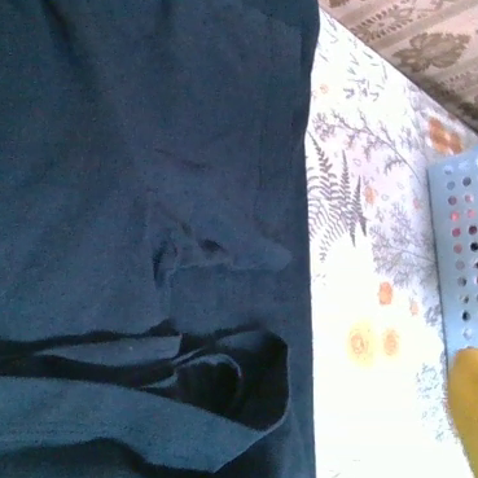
the basket near (477,202) lateral side vs the fingertips: right
the navy cloth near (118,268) L/R of the fingertips: left
fingers to the navy cloth forward along the gripper's pointing direction: 0.131 meters
